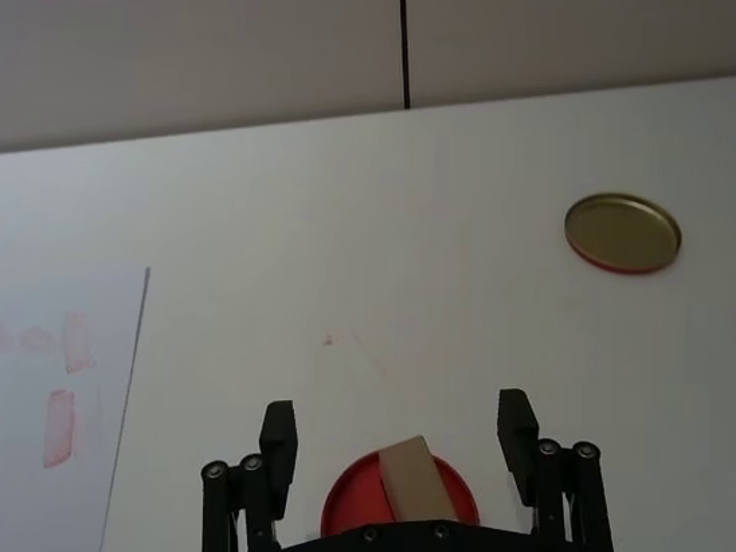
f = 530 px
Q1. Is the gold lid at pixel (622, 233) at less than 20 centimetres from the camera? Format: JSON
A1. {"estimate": false}

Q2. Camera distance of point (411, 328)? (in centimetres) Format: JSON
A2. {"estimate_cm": 28}

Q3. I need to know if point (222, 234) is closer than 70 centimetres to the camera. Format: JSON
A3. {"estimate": true}

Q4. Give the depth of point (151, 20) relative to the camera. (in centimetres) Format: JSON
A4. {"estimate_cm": 35}

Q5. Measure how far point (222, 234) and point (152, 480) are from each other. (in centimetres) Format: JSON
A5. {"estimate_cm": 15}

